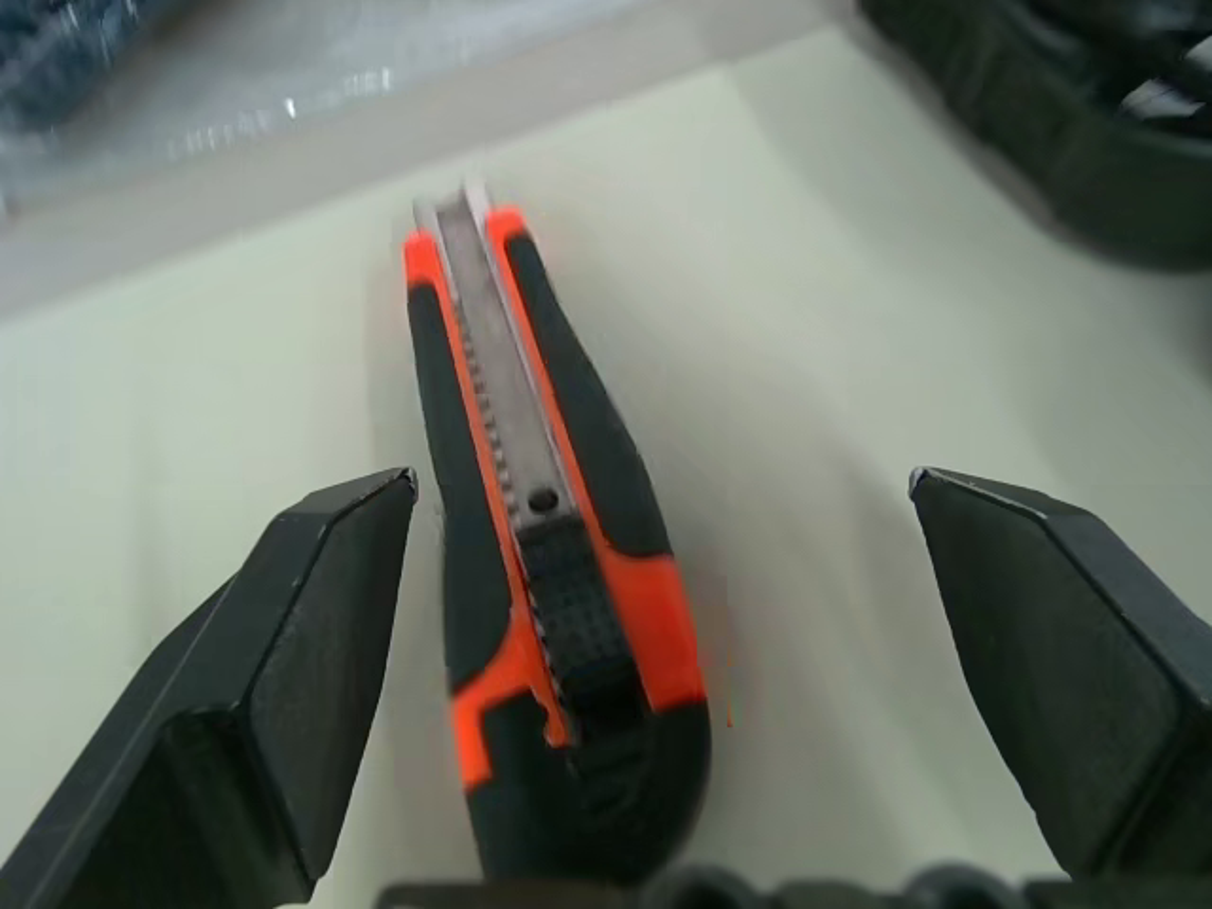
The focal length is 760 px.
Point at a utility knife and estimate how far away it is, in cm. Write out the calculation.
Position in the image: (540, 569)
Endpoints: (444, 546), (662, 523)
Apparent size = √((662 - 444)² + (546 - 523)²) = 219 px
True size ≈ 3.5 cm
Distance from the camera = focal length · true size / apparent size = 760 · 3.5 / 219 = 12.1 cm
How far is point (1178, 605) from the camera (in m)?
0.07
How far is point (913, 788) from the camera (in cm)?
10.7
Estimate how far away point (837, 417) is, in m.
0.14
